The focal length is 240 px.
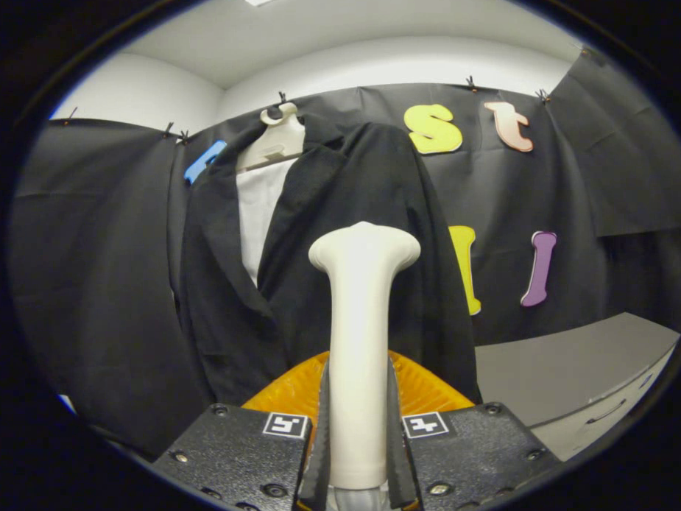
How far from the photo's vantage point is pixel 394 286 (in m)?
0.260

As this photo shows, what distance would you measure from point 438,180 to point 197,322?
75.4 centimetres

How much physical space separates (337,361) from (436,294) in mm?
192

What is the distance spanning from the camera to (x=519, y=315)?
0.615 metres

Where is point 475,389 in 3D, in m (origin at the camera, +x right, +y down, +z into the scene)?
(0.177, 0.211, 0.231)

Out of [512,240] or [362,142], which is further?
[512,240]

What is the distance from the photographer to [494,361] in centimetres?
33.5

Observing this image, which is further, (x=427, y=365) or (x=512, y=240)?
(x=512, y=240)

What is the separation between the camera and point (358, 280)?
0.145 meters

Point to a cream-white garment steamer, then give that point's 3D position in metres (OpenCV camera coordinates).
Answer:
(361, 321), at (0.011, 0.042, 0.128)

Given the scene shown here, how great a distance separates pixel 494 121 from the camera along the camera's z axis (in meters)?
0.600

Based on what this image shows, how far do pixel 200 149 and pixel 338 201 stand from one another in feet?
3.314

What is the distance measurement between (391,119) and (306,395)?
35.59 inches

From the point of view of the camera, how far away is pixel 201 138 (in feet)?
2.848

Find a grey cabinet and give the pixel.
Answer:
(568, 365)

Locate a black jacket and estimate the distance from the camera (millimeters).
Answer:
(345,191), 280 millimeters

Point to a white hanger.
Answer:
[277,137]

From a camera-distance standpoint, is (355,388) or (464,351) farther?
(464,351)

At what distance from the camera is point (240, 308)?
0.292 m

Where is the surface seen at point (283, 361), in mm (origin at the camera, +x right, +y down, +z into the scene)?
(-77, 156, 272)

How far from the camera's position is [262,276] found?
29.4 cm

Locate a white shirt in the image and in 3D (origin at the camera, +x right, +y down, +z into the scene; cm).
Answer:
[258,210], at (-11.7, -7.2, 31.6)
